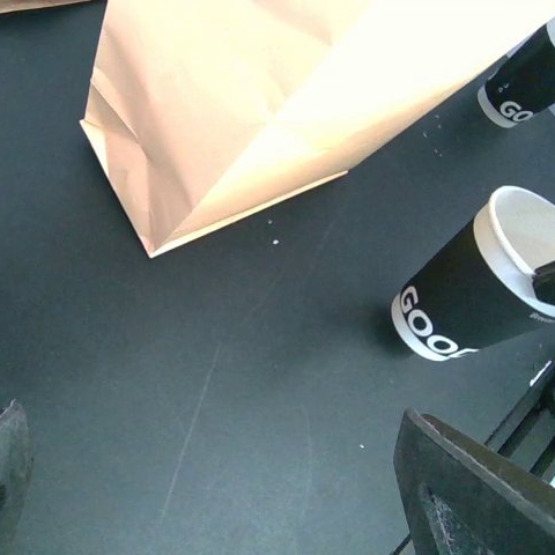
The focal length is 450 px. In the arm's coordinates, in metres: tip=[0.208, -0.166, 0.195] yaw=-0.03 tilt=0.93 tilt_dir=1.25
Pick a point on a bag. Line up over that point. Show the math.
Bag: pixel (229, 106)
Going straight down, the gripper lands at: (97, 467)
Gap right in the image ≈ 0.018 m
Gap up in the image ≈ 0.133 m
Image right, in the arm's axes = (cos(yaw), sin(yaw)) = (cos(-0.03), sin(-0.03)) = (1.000, -0.030)
Image up, in the arm's axes = (-sin(yaw), cos(yaw)) = (0.030, 1.000)
Move = gap right * image right + gap up * image up = 0.018 * (1.000, -0.030) + 0.133 * (0.030, 1.000) = (0.022, 0.132) m
Goal = tip + move = (0.208, -0.166) + (0.022, 0.132) = (0.230, -0.034) m
Distance to move = sqrt(0.022^2 + 0.132^2) = 0.134 m
Already lined up (within 0.02 m)? 0.134 >= 0.02, so no
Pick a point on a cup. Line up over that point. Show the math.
Cup: pixel (471, 300)
Going straight down, the gripper lands at: (97, 467)
Gap right in the image ≈ 0.199 m
Gap up in the image ≈ 0.096 m
Image right, in the arm's axes = (cos(yaw), sin(yaw)) = (cos(-0.03), sin(-0.03)) = (1.000, -0.030)
Image up, in the arm's axes = (-sin(yaw), cos(yaw)) = (0.030, 1.000)
Move = gap right * image right + gap up * image up = 0.199 * (1.000, -0.030) + 0.096 * (0.030, 1.000) = (0.202, 0.090) m
Goal = tip + move = (0.208, -0.166) + (0.202, 0.090) = (0.410, -0.076) m
Distance to move = sqrt(0.202^2 + 0.090^2) = 0.221 m
Already lined up (within 0.02 m)? 0.221 >= 0.02, so no
